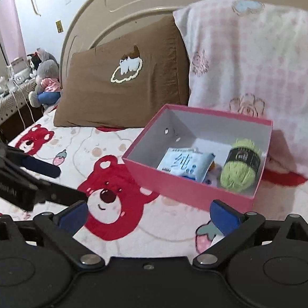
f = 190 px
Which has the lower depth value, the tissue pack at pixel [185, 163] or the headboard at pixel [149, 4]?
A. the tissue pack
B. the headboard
A

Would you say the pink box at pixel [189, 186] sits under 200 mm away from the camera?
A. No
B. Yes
A

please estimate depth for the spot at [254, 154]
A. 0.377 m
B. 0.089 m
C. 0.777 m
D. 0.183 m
A

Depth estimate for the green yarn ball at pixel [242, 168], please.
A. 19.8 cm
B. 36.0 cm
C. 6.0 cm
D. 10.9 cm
B

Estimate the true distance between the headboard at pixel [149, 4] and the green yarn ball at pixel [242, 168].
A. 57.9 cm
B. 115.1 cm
A

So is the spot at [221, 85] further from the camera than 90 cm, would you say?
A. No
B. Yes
A

